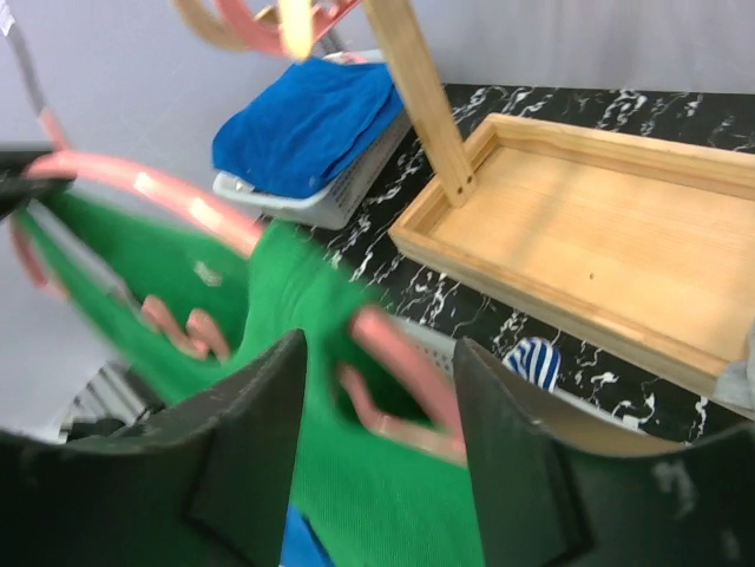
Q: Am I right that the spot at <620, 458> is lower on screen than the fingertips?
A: yes
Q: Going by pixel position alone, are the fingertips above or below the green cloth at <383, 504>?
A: above
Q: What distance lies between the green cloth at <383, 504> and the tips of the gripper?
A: 193 millimeters
